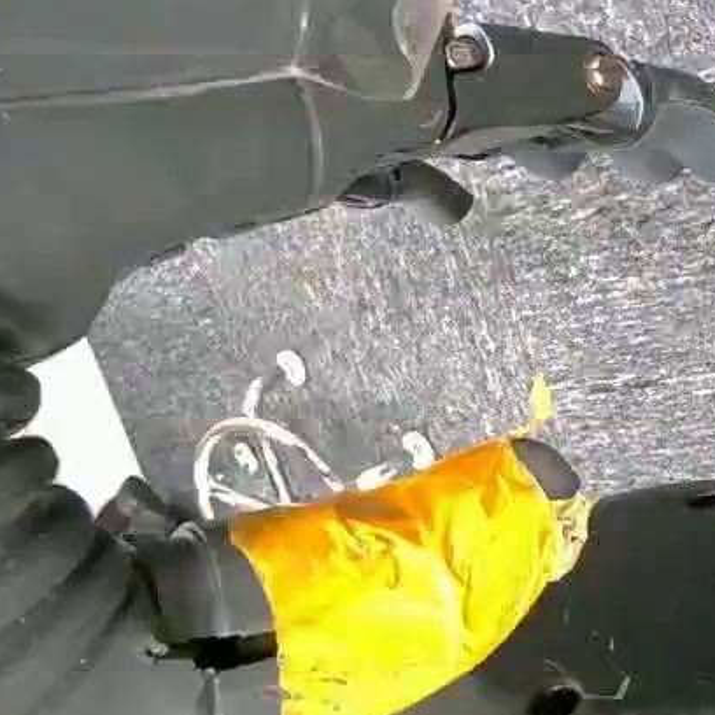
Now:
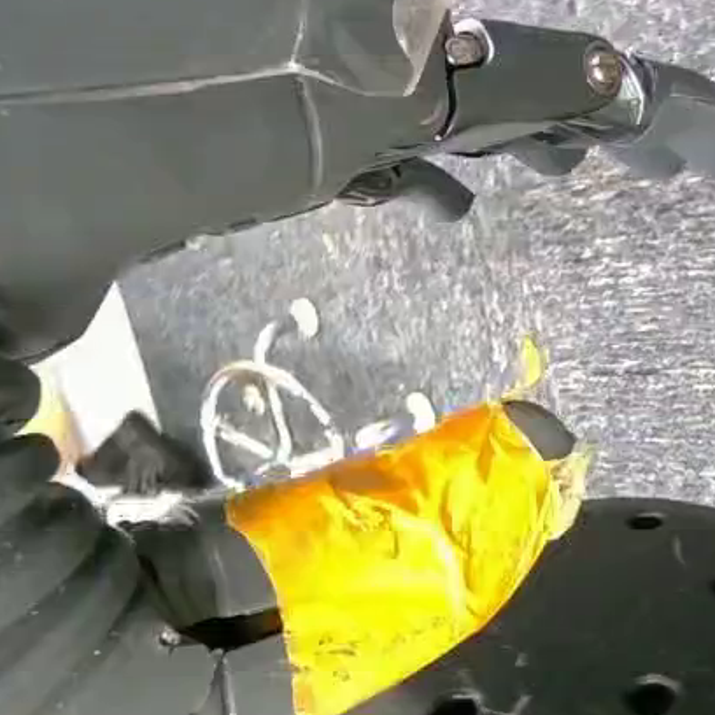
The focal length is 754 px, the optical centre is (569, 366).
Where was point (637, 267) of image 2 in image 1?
[624, 280]
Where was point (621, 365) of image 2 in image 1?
[617, 380]
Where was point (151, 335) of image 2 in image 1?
[134, 403]
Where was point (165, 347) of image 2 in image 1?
[150, 413]
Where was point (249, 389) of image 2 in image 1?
[241, 447]
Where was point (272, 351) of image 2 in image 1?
[261, 405]
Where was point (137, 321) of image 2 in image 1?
[118, 389]
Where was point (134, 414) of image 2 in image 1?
[131, 479]
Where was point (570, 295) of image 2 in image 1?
[560, 315]
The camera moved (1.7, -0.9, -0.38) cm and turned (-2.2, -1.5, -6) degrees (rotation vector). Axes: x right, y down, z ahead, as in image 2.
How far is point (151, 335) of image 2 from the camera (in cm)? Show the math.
Match in image 1: (134, 403)
Lens distortion: small
With the camera's turn undone = (134, 403) rotated by (2.2, 1.5, 6) degrees = (160, 330)
Shift in x = 160 - 151 = 9 px, too small to triangulate
Depth ≈ 120.1 cm
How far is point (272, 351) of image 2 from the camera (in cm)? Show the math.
Match in image 1: (261, 405)
Lens distortion: small
With the camera's turn undone = (261, 405) rotated by (2.2, 1.5, 6) degrees = (283, 345)
Shift in x = 283 - 272 = 11 px
Pixels from centre = 283 - 569 = -286 px
Depth = (focal length · move right - pixels from centre · move ahead) / shift = (754 · 1.7 - (-286) · (-0.38)) / 11 = (1281.8 - 108.68) / 11 = 1173.12 / 11 = 106.6 cm
